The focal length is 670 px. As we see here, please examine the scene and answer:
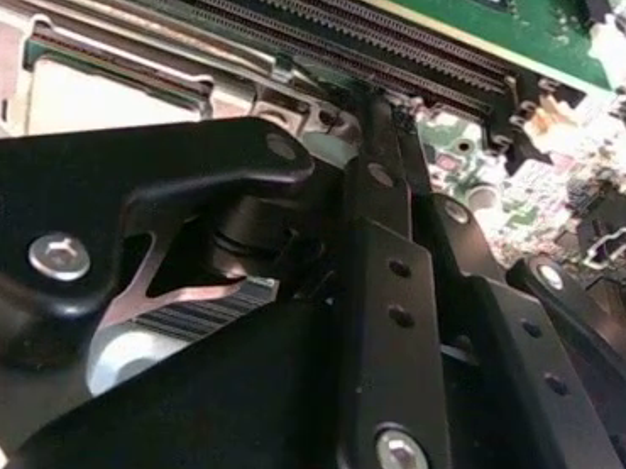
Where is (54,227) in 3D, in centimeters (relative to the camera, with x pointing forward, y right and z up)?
(7.5, -2.9, 0.1)

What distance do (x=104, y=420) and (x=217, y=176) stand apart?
0.149 feet

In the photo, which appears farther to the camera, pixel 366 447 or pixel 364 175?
pixel 364 175

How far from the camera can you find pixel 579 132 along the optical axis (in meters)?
0.128

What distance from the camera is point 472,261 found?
0.364 feet

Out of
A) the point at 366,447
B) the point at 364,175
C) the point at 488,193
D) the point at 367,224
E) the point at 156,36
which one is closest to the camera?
the point at 366,447

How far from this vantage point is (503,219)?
173 millimetres

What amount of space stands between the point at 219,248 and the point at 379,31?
0.055 meters

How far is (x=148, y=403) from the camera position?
0.067 m

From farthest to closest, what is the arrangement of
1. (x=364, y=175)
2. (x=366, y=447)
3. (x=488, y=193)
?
(x=488, y=193) > (x=364, y=175) > (x=366, y=447)

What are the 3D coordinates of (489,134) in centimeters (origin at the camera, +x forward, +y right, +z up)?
(13.9, 3.7, 2.1)

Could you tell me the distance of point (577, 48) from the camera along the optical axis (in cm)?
10.8

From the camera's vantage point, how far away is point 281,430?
0.229 feet

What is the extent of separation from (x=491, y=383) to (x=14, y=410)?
0.181 ft

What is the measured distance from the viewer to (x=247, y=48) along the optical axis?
0.467ft

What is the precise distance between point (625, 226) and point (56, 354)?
12.9 cm

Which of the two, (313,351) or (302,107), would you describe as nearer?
(313,351)

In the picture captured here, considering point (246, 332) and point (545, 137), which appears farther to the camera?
point (545, 137)

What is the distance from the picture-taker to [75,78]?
14.5 cm

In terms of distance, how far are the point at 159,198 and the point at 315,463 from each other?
0.138ft

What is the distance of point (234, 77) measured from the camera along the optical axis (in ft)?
0.474

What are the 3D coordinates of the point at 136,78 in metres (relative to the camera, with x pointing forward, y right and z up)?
(0.147, -0.040, 0.035)

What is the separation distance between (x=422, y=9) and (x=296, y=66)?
52 millimetres
